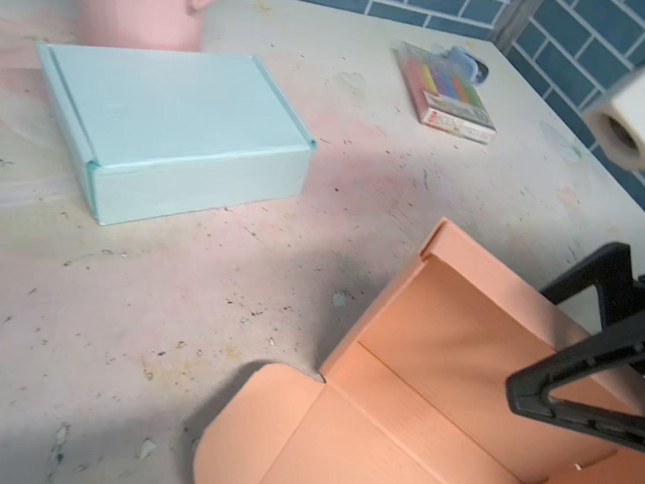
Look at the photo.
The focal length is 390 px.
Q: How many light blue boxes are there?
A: There is one light blue box.
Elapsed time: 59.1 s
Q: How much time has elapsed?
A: 59.1 s
Q: Does the gap between the lens and the point at <13, 343> exceed 76 millimeters? Return JSON.
A: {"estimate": true}
Q: Estimate the distance between the camera and the point at <101, 458>. [mm] No need to be exact. Return JSON.
A: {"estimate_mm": 170}
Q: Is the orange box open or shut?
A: Open
Q: Is it the point at <2, 483> or the point at <5, 78> that's closer to the camera? Return JSON.
A: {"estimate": "point at <2, 483>"}
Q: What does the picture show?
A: A black gripper is over an open orange box on a stained white table, with a light blue box, a pack of colourful items and a pink container further back.
Q: In this picture, how far from the camera is the closed light blue box near <181, 131>? [mm] No need to be exact. Return JSON.
A: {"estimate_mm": 257}
